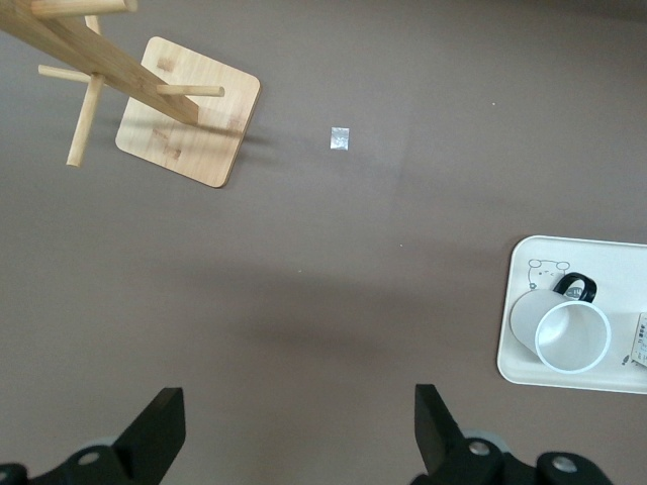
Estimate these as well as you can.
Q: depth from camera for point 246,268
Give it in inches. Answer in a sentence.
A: It's 22.1 inches away.
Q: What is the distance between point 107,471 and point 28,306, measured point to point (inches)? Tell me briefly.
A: Straight line: 23.9 inches.
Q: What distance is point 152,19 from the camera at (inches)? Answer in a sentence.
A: It's about 20.6 inches away.
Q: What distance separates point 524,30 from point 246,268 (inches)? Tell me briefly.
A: Looks like 19.7 inches.
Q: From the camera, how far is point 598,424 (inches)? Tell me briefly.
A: Close to 23.0 inches.
